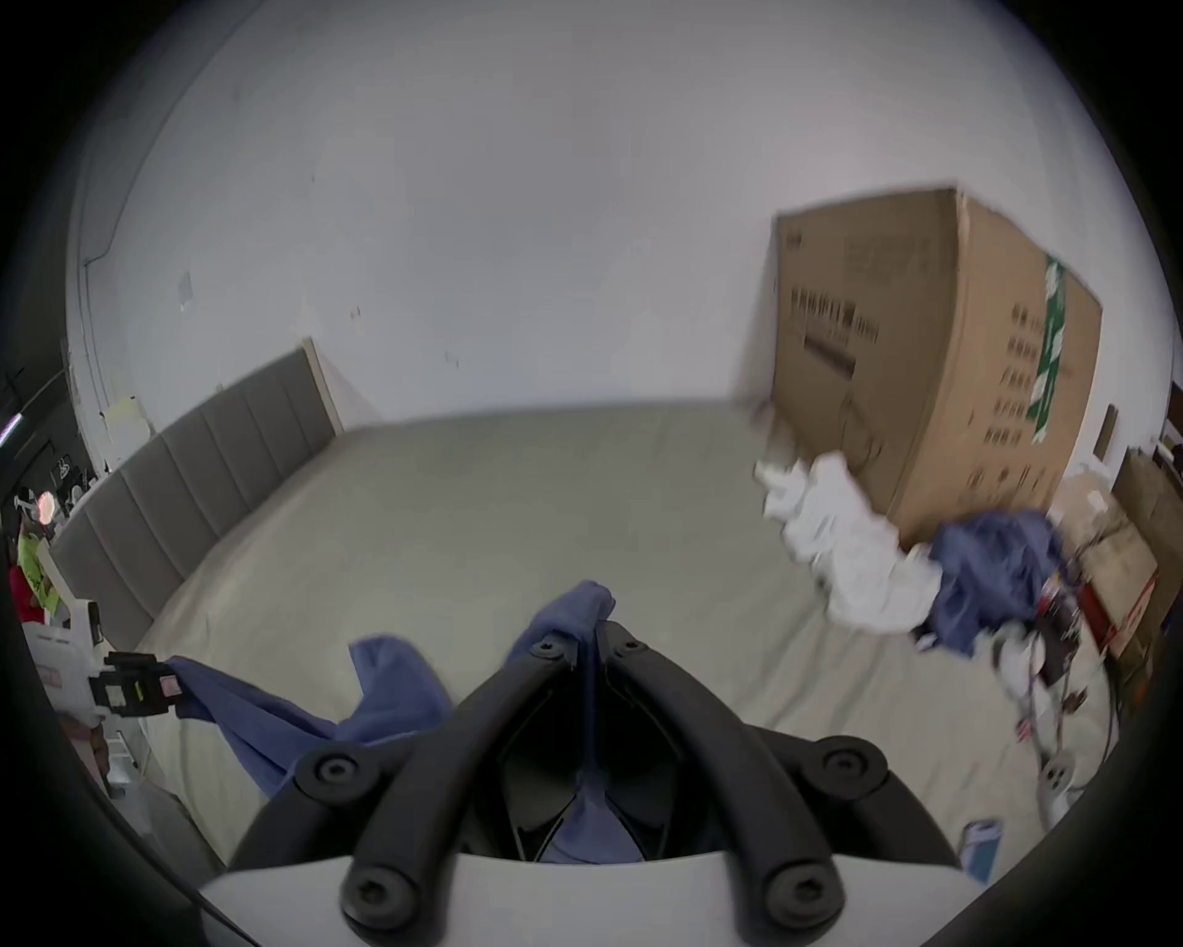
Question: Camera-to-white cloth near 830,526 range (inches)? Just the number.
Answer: 16.7

